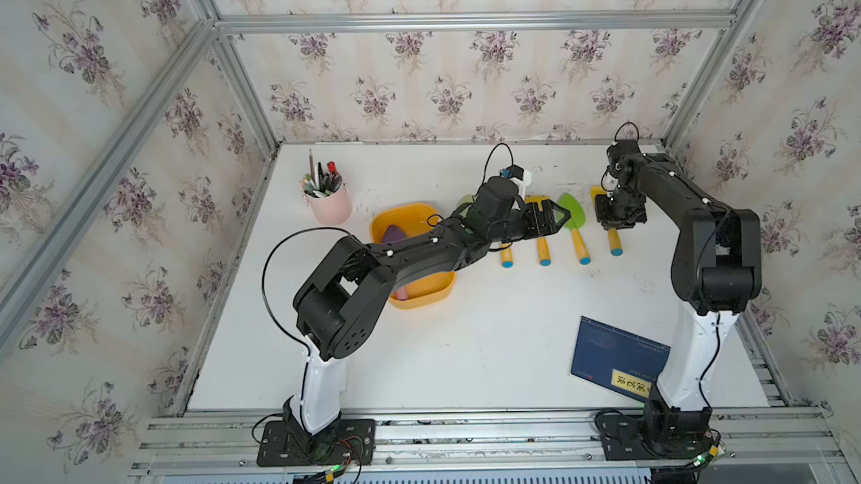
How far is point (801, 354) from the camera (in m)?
0.830
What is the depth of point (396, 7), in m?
0.973
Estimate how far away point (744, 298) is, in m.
0.557
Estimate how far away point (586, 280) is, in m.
0.960
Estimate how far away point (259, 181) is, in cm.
120.1
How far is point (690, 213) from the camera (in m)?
0.566
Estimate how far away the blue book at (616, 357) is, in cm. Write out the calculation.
Opposite edges: (606, 385), (625, 329)
Physical span ≈ 12.3 cm
Span in the image = sqrt((625 - 606)^2 + (385 - 329)^2) = 59 px
Focal length ≈ 420 px
Depth = focal length * physical span / span in the image = 420 * 12.3 / 59 = 87.6 cm
